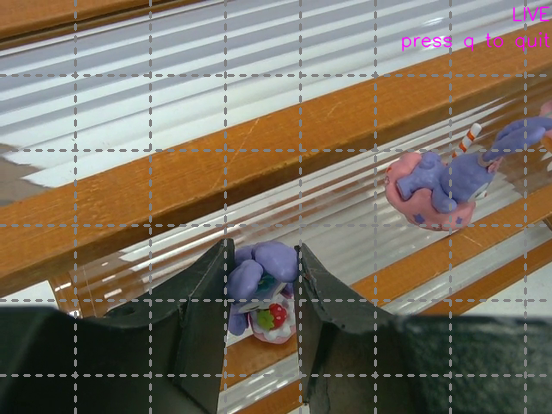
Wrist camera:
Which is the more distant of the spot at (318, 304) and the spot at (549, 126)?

The spot at (549, 126) is further away.

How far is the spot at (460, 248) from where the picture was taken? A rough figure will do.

Close to 22 centimetres.

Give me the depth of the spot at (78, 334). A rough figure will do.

Depth: 3 centimetres.

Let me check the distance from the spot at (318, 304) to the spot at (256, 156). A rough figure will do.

Best guess: 4 centimetres.

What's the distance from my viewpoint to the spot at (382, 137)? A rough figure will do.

It's about 10 centimetres away.

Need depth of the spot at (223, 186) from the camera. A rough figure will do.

Approximately 8 centimetres.

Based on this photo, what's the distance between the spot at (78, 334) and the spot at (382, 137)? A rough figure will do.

Straight line: 9 centimetres.

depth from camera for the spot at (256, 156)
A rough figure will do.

About 9 centimetres from the camera.

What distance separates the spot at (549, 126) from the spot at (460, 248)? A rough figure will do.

It comes to 9 centimetres.

